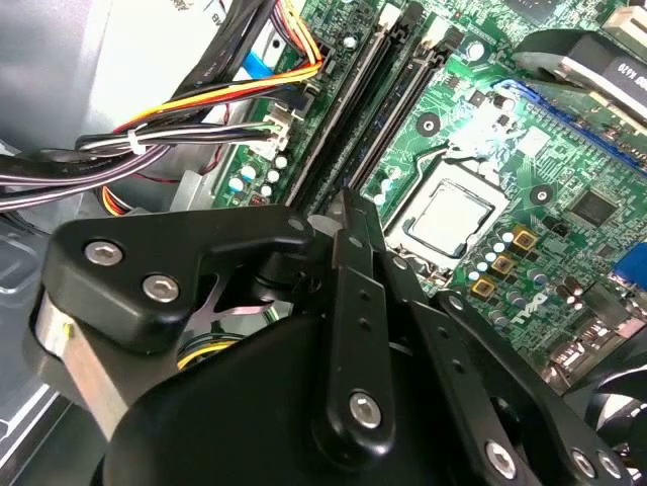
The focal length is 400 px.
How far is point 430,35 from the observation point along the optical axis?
0.557 ft

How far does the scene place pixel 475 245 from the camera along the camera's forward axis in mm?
228

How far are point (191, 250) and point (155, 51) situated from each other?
0.170m

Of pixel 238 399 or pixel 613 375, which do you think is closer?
pixel 238 399

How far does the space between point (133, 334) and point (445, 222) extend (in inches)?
7.23

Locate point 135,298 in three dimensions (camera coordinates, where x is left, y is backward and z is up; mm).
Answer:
(32, -69, -10)

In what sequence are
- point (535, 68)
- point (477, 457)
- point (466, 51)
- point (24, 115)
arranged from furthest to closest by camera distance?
point (24, 115)
point (466, 51)
point (535, 68)
point (477, 457)

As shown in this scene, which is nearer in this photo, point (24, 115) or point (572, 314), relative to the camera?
point (24, 115)

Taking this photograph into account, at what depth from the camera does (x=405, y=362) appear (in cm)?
9.2

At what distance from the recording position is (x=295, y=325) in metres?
0.087

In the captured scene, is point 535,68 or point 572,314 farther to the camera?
point 572,314

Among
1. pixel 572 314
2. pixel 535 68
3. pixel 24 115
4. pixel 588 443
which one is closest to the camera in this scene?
pixel 588 443

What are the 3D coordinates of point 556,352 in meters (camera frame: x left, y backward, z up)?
(-0.153, -0.260, -0.074)

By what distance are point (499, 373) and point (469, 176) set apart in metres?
0.130

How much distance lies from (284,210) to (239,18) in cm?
6.3

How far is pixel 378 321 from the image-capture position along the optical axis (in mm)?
89

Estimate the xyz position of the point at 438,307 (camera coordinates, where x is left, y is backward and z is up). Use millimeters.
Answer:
(-35, -121, -20)

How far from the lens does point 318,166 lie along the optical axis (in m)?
0.207

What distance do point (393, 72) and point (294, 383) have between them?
0.162 metres

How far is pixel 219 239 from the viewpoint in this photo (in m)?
0.095

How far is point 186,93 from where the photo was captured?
151 mm

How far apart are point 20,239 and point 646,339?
34.2 centimetres

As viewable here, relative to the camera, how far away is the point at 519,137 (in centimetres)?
20.4
